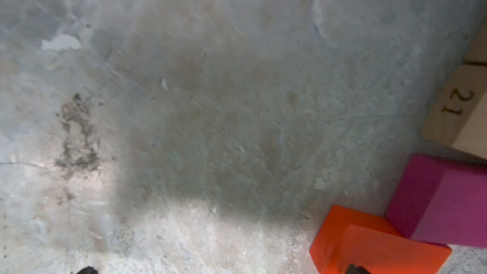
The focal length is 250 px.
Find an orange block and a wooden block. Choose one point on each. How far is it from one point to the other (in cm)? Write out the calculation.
Orange block: at (356, 239), depth ~ 9.9 cm
Wooden block: at (457, 203), depth ~ 9.5 cm
Gap across the image ~ 3.9 cm
Depth gap = 9.9 - 9.5 = 0.4 cm
Distance = sqrt(gap across the image**2 + depth gap**2) = sqrt(3.9**2 + 0.4**2) = 3.9 cm
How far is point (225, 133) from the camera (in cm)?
9.4
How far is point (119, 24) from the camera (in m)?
0.079
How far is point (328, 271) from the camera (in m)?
0.105
